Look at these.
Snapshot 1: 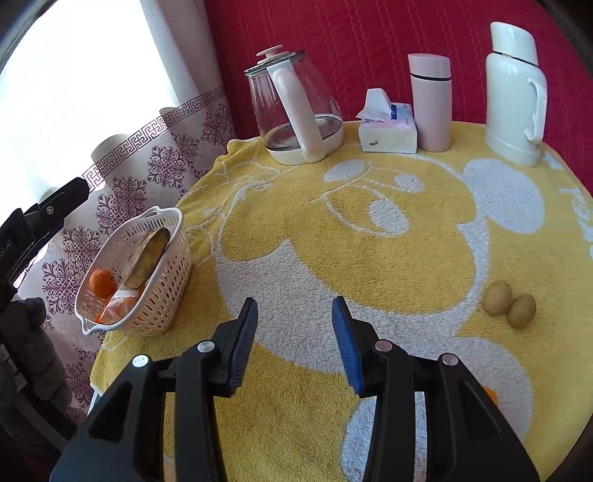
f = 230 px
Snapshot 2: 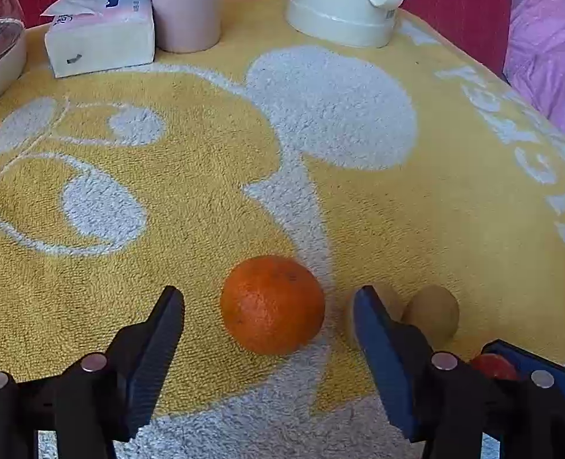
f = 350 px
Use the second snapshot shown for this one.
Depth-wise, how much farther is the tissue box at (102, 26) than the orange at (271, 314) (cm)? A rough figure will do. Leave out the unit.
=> 9
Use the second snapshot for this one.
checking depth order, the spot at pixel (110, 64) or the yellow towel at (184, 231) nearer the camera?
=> yellow towel at (184, 231)
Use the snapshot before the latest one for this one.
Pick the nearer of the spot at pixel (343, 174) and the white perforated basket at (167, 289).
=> white perforated basket at (167, 289)
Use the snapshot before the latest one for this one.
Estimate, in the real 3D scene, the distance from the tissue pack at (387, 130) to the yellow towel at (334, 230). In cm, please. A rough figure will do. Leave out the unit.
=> 19
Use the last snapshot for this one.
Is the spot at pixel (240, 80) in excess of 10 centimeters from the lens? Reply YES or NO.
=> YES
